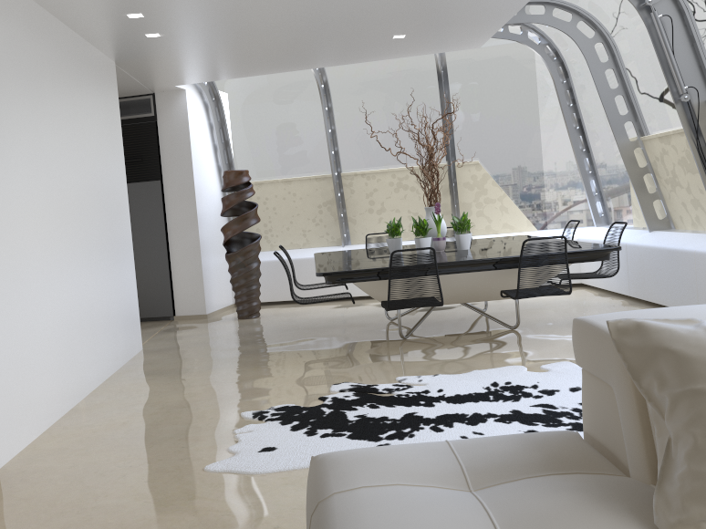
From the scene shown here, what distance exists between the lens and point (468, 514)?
205 cm

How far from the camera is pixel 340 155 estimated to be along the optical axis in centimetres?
1094

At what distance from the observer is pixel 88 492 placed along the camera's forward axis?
12.8 feet

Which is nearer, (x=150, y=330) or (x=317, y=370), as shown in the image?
(x=317, y=370)

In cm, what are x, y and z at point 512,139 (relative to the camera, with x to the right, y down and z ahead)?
(206, -163, 1050)

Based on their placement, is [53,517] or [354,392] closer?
[53,517]

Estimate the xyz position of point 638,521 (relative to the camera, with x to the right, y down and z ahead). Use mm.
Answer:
(671, 602, 1931)

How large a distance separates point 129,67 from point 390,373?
4.46 meters

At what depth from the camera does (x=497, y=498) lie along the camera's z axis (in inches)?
84.8

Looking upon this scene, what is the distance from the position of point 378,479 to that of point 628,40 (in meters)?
7.02

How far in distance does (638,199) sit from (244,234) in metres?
4.65

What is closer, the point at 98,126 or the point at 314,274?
the point at 98,126

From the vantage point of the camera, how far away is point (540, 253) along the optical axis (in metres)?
6.18

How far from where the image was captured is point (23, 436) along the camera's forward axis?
189 inches

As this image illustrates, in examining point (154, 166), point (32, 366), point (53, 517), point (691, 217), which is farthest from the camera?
point (154, 166)

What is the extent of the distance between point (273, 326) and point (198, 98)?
3349 mm

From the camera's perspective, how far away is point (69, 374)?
227 inches

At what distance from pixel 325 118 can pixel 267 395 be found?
219 inches

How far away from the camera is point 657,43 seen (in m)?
7.01

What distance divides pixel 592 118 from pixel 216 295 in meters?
5.25

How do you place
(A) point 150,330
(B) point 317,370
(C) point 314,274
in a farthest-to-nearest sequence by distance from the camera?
(C) point 314,274, (A) point 150,330, (B) point 317,370

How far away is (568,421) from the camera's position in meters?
4.41

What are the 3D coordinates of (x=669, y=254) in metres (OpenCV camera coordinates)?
(2.98, -0.10, 7.67)
